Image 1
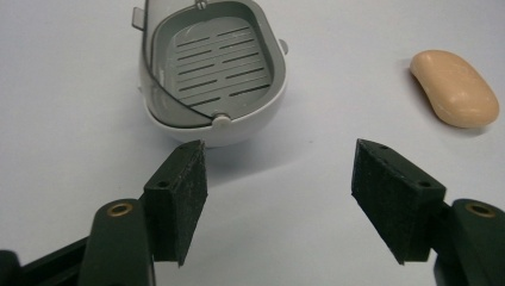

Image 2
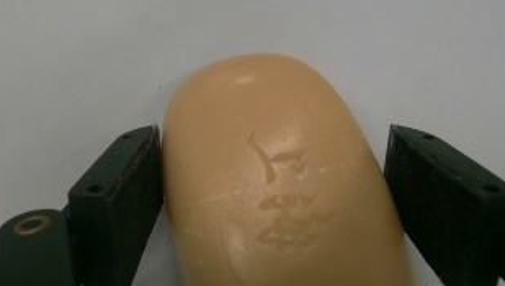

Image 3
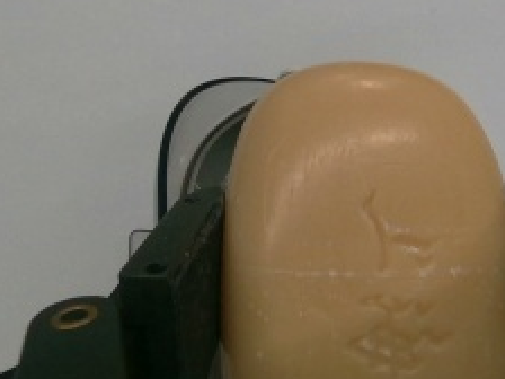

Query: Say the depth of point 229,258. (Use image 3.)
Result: It's roughly 8.9 centimeters from the lens.
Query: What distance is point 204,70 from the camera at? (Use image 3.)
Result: Depth: 21.6 centimeters.
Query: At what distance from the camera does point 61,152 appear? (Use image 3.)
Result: Around 20.4 centimeters.
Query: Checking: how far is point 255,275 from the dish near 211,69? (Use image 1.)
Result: Best guess: 13.0 centimeters.
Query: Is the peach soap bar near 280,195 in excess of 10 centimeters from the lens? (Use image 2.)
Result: no
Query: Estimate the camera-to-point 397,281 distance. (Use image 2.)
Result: 7.6 centimeters from the camera.
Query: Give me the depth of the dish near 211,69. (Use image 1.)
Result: Maybe 17.6 centimeters.
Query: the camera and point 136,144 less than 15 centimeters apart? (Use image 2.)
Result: yes
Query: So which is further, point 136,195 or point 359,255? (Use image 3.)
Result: Point 136,195, I'd say.
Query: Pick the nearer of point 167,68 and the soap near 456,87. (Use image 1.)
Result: That would be point 167,68.
